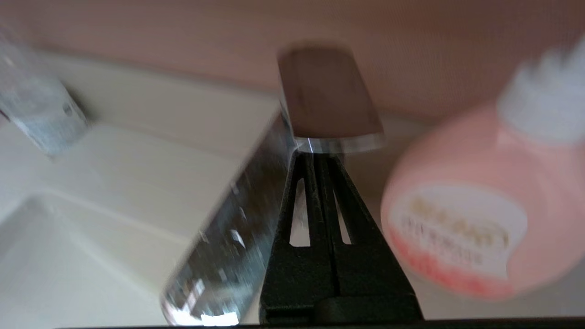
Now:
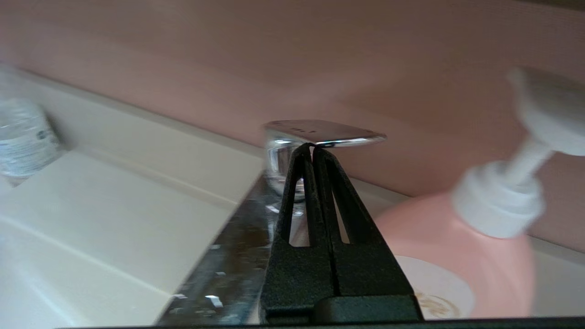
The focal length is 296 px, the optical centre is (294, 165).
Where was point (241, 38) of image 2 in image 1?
out of view
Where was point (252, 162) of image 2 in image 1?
[272, 109]
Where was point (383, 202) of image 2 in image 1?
[416, 136]
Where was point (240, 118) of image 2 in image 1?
[252, 62]
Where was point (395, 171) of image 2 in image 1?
[427, 98]
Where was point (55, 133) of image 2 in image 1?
[80, 107]
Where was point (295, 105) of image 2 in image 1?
[308, 36]
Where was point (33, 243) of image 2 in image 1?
[76, 210]
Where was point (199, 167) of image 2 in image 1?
[218, 122]
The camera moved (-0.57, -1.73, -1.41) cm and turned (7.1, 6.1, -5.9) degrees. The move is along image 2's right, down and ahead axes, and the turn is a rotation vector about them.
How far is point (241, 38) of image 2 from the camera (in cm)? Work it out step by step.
Same point in image 1: out of view, so can't triangulate
Depth ≈ 21.9 cm
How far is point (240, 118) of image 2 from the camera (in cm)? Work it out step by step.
Same point in image 1: (252, 62)
Lens distortion: small
Without the rotation = (252, 62) rotated by (-7.1, -6.1, 5.9) degrees = (230, 95)
Parallax in y = 95 − 118 = -23 px
Pixels from centre = 95 − 165 = -70 px
Depth = (focal length × move down − pixels from centre × move ahead) ÷ parallax = (296 × (-1.73) − (-70) × (-1.41)) ÷ (-23) = (-512.08 − 98.7) ÷ (-23) = -610.78 ÷ (-23) = 26.6 cm
